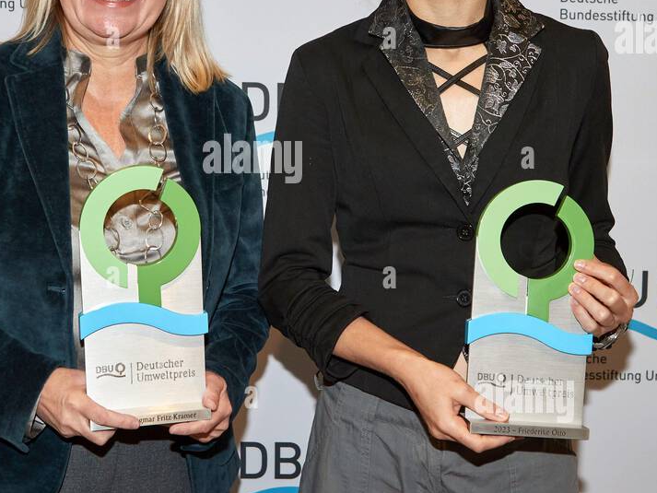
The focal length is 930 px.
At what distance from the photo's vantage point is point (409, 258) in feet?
4.54

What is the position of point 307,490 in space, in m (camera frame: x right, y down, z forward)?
(-0.03, 0.38, 1.47)

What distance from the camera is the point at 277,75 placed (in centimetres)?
229

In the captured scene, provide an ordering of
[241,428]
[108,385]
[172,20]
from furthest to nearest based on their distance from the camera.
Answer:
[241,428]
[172,20]
[108,385]

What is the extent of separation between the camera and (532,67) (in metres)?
1.43

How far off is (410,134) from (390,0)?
265mm

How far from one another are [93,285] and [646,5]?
5.56 feet

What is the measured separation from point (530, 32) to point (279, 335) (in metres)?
1.17

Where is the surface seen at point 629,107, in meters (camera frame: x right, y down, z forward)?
(0.75, -0.35, 2.38)

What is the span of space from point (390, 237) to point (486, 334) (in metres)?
0.21

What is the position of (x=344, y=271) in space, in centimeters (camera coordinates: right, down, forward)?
(2, 4, 148)

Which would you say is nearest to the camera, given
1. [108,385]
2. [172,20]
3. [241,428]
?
[108,385]

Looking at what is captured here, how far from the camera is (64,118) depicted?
1355 mm

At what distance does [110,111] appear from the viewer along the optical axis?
143 centimetres

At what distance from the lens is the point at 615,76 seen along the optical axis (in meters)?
2.36

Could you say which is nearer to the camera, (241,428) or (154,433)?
(154,433)

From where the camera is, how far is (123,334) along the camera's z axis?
126 centimetres

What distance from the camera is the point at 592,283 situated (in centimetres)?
131

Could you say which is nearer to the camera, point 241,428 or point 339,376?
point 339,376

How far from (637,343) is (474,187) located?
1.29 meters

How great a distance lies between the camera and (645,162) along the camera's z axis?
2.40 m

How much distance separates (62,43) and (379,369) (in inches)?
27.8
